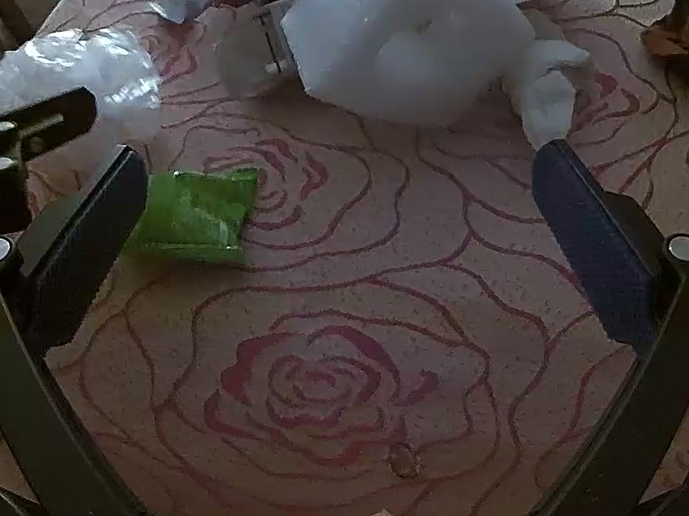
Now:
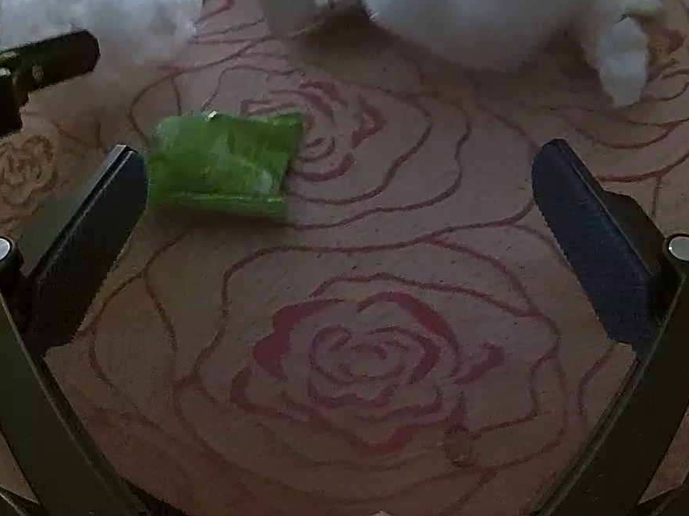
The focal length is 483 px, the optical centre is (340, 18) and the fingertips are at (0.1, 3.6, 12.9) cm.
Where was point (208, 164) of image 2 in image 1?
[173, 218]
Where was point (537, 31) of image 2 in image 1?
[465, 90]
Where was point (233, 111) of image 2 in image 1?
[196, 169]
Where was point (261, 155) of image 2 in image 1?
[221, 208]
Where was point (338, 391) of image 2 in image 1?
[293, 413]
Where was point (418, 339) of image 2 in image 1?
[362, 367]
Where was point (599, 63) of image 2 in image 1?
[524, 117]
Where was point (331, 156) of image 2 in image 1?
[282, 207]
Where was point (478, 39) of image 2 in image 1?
[410, 100]
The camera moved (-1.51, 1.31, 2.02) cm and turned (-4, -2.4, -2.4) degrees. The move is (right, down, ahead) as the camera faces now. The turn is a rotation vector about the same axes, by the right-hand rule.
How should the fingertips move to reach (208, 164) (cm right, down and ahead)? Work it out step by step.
Match in image 1: (173, 218)
Lens distortion: too large to triangulate
Depth by eye ~ 15.3 cm
Right of the camera ~ -4.5 cm
Down from the camera ~ 4.9 cm
Offset = (right, down, depth) - fingertips = (-4.5, 4.9, 15.3) - (0.1, 3.6, 12.9) = (-4.6, 1.3, 2.4) cm
Is that point where the fingertips would close? no
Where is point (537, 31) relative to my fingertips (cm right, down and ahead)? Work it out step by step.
Match in image 1: (465, 90)
Lens distortion: too large to triangulate
Depth by eye ~ 16.3 cm
Right of the camera ~ 7.1 cm
Down from the camera ~ 0.5 cm
Offset = (right, down, depth) - fingertips = (7.1, 0.5, 16.3) - (0.1, 3.6, 12.9) = (7.0, -3.1, 3.4) cm
Is that point where the fingertips would close? no
